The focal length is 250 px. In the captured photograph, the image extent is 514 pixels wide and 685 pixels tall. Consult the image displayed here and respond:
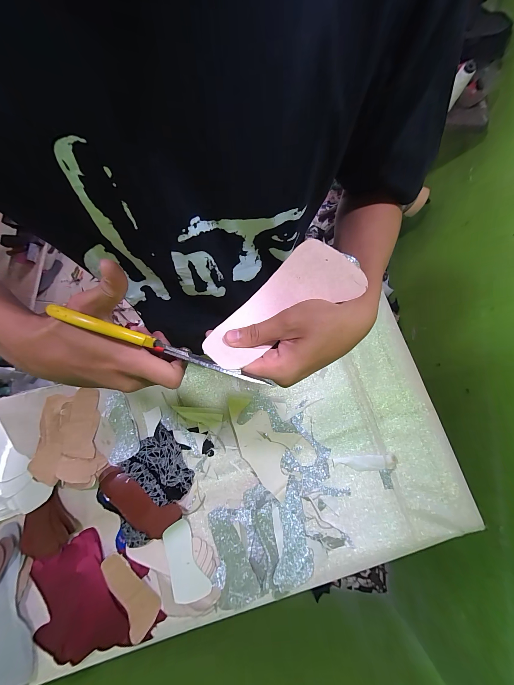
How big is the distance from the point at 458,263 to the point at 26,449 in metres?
1.459

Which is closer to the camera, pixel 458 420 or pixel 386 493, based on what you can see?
pixel 386 493

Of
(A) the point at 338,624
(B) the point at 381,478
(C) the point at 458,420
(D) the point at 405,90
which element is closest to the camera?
(D) the point at 405,90

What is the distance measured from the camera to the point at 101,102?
6.28 inches

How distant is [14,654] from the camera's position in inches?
19.79

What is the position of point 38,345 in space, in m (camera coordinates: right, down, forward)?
(-0.191, 0.003, 0.220)

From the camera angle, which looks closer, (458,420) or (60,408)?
(60,408)

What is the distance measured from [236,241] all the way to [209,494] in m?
0.573

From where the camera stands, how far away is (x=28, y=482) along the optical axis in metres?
0.594

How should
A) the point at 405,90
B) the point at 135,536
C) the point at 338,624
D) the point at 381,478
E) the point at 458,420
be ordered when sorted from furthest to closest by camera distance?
the point at 338,624
the point at 458,420
the point at 381,478
the point at 135,536
the point at 405,90

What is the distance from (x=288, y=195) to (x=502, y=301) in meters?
0.875

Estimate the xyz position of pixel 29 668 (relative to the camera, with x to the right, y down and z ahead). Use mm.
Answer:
(-460, 659, 510)

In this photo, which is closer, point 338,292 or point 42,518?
point 338,292

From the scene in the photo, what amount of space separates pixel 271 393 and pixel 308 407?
0.099 meters

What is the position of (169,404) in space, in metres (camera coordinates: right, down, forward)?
(-0.218, 0.154, 0.628)

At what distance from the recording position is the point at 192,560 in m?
0.546

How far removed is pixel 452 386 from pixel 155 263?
1075 mm

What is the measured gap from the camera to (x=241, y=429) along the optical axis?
1.997 feet

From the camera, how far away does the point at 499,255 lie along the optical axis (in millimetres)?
776

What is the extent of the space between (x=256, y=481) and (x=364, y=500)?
0.855 ft

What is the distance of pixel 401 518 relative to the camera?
58.2 cm

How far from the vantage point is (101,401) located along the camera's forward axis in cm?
63.8

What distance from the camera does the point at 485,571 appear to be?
70.5 cm
